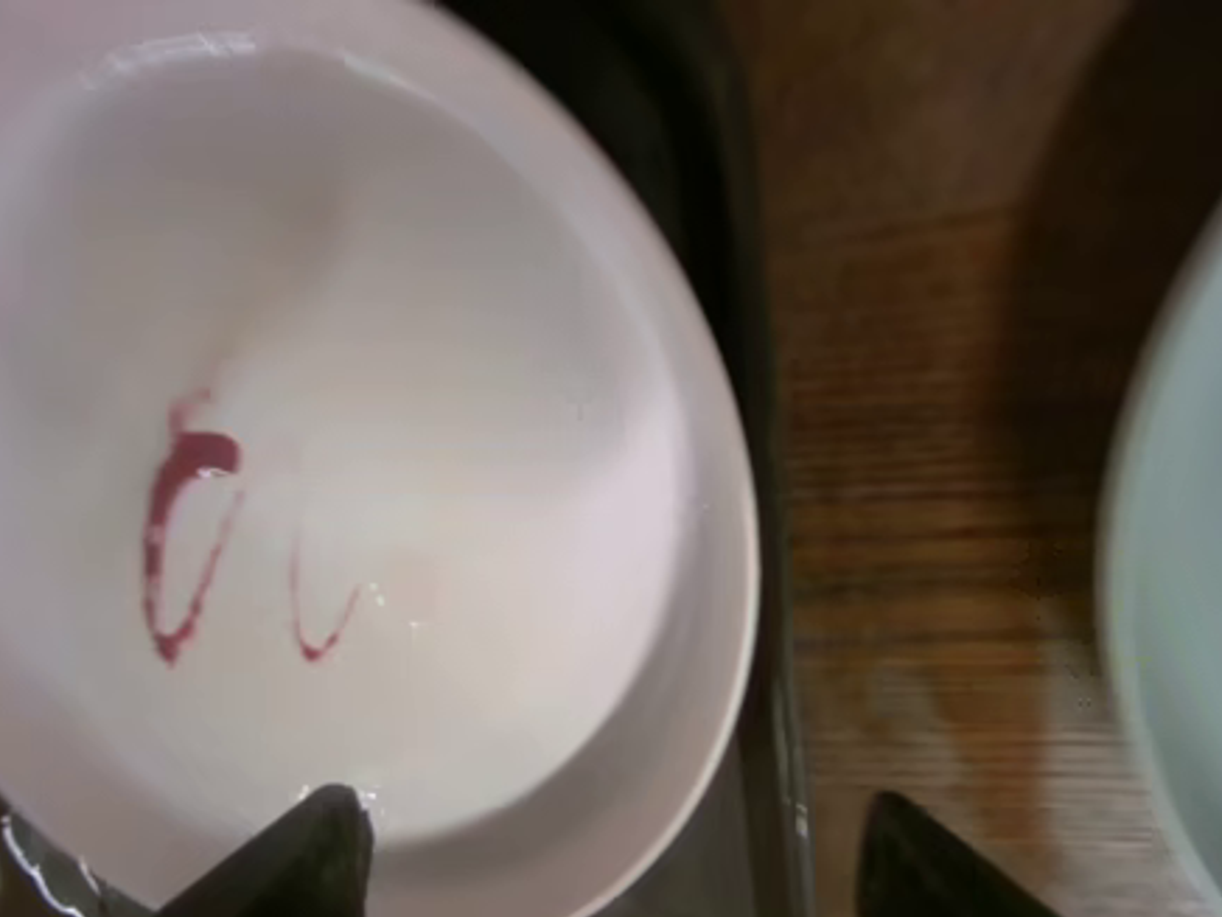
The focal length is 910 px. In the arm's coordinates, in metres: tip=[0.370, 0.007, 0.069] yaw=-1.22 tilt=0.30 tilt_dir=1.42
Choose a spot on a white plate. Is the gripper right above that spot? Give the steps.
White plate: pixel (256, 340)
Going straight down, the gripper lands at: (708, 595)
Gap right in the picture ≈ -0.092 m
Gap up in the picture ≈ 0.039 m
Picture right, in the arm's axes = (cos(yaw), sin(yaw)) = (cos(-1.22), sin(-1.22)) = (0.344, -0.939)
Picture up, in the arm's axes = (-sin(yaw), cos(yaw)) = (0.939, 0.344)
Move = gap right * picture right + gap up * picture up = -0.092 * (0.344, -0.939) + 0.039 * (0.939, 0.344) = (0.005, 0.100) m
Goal = tip + move = (0.370, 0.007) + (0.005, 0.100) = (0.375, 0.107) m
Length of the move = sqrt(0.005^2 + 0.100^2) = 0.100 m
Lined up (within 0.02 m)? 0.100 >= 0.02, so no
